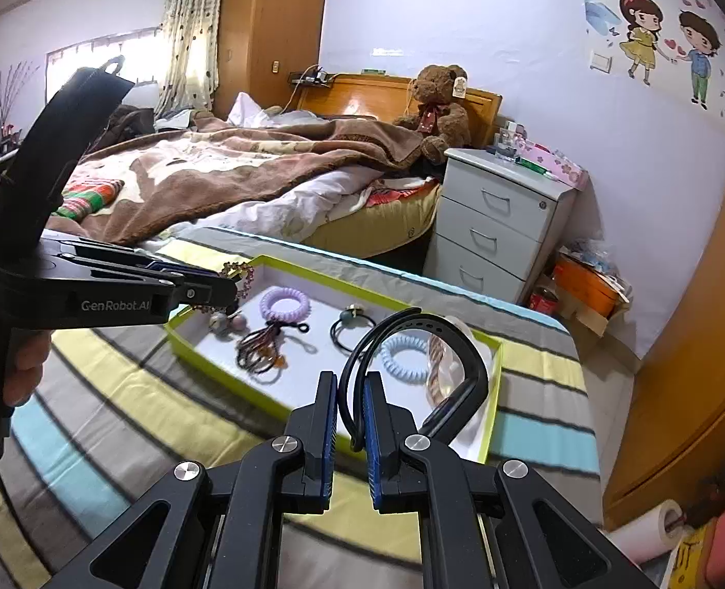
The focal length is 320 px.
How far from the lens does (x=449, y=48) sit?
1191 millimetres

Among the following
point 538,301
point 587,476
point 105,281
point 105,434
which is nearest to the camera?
point 105,281

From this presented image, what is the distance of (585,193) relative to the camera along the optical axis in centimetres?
100.4

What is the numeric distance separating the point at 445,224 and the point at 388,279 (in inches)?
29.00

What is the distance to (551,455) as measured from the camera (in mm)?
214

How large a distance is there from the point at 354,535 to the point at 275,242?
37.9cm

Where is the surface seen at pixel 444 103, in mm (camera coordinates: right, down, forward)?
(324, -735, 1038)

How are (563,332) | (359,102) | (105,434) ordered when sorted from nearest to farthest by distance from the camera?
(105,434)
(563,332)
(359,102)

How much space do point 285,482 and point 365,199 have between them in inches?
35.91

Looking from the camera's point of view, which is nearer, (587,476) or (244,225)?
(587,476)

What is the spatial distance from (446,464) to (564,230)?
4.498 ft

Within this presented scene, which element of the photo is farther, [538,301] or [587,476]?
[538,301]

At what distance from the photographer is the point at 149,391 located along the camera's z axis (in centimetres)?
21.6

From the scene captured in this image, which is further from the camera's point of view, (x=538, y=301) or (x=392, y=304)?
(x=538, y=301)

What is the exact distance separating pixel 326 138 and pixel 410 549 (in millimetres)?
1364

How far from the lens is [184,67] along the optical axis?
1.77 m

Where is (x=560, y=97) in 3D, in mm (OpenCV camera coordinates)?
(828, -814, 927)

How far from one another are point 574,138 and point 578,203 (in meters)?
0.27

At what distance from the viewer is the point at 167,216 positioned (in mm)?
563

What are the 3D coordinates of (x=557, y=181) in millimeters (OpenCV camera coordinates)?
(695, -403, 919)

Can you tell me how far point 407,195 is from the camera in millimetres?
1008

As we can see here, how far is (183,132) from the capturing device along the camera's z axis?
1501 millimetres

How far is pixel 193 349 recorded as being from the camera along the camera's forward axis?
223 mm
